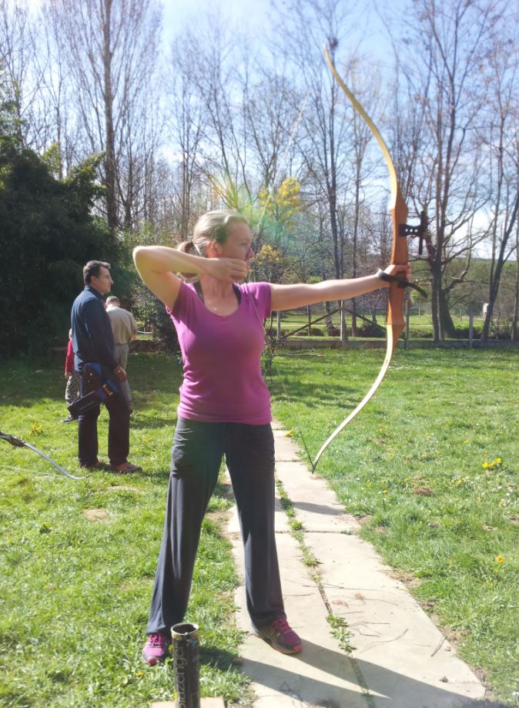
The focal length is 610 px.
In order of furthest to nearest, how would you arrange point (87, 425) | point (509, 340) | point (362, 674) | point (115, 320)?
point (509, 340) → point (115, 320) → point (87, 425) → point (362, 674)

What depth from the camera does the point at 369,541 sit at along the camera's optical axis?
3479mm

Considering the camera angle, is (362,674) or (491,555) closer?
(362,674)

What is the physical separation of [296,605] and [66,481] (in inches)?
99.7

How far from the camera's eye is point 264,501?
229 cm

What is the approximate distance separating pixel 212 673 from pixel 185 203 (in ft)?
64.7

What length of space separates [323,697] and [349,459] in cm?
331

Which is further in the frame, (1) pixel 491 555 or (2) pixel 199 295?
(1) pixel 491 555

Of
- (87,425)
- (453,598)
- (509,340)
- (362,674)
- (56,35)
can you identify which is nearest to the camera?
(362,674)

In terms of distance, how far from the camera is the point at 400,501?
162 inches

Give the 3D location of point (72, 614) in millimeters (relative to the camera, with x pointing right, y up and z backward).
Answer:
(-796, -1110, -2584)

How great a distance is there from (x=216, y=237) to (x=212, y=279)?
161mm

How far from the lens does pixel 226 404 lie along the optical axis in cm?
219

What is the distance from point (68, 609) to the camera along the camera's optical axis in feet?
8.61

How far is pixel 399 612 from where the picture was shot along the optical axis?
8.68ft

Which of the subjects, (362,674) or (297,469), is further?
(297,469)

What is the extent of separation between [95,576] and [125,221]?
59.7ft

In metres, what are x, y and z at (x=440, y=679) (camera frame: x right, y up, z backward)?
(0.64, -1.15, -2.13)

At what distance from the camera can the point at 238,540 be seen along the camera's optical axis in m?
3.50

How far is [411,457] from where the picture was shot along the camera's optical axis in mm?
5363

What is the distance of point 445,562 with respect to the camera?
306 centimetres

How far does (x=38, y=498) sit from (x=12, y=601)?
1.62 m

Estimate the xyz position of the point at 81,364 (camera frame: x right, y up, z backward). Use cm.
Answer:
(-143, -8, -485)
